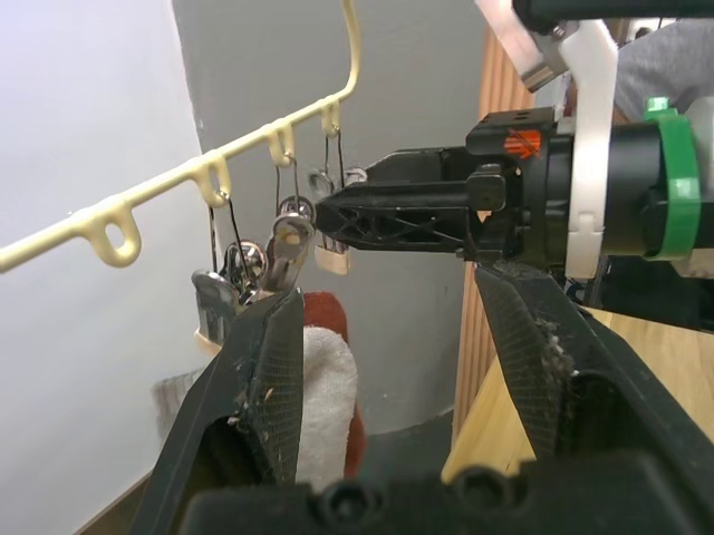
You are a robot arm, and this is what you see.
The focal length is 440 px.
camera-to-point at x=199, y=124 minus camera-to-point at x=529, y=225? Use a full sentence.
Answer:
Taking the point at x=529, y=225 as the reference, the point at x=199, y=124 is farther away by 70.6 centimetres.
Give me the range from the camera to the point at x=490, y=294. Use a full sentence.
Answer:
The point at x=490, y=294 lies at roughly 9.6 centimetres from the camera.
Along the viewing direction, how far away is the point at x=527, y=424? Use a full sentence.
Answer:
Relative to the camera, the point at x=527, y=424 sits at a depth of 7.8 centimetres.
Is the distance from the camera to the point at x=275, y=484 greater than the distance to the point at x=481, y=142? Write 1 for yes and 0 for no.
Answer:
0
